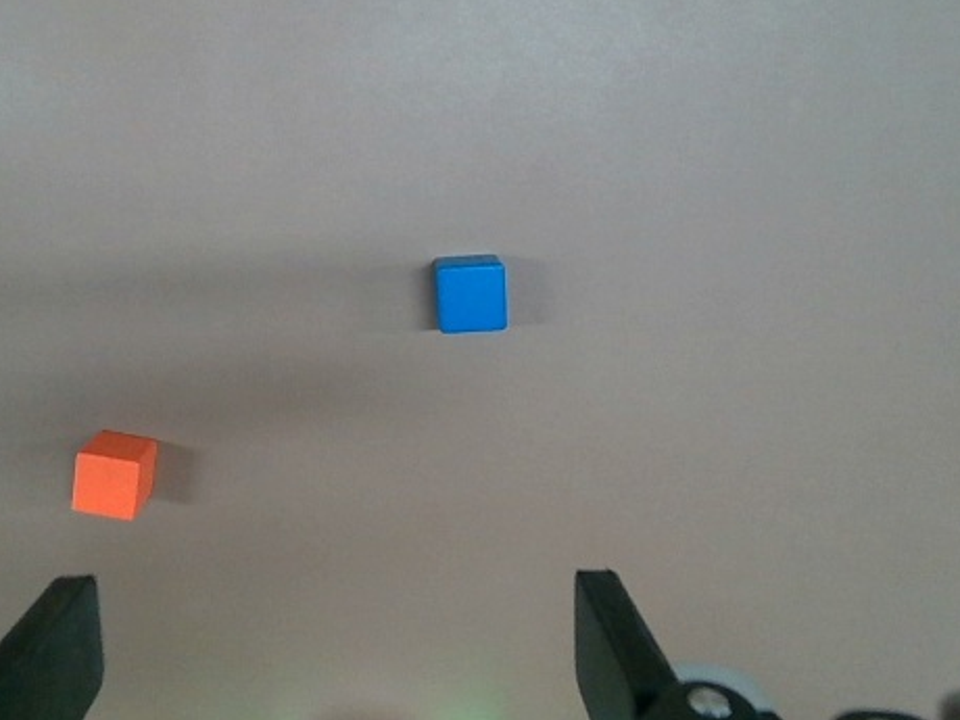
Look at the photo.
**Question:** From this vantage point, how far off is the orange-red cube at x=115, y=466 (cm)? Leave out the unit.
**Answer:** 62.3

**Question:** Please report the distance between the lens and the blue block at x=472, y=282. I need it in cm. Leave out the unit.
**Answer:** 58.8

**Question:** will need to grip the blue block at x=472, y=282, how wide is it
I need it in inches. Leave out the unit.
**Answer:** 2.0

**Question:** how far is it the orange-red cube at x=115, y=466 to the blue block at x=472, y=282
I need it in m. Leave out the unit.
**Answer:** 0.308

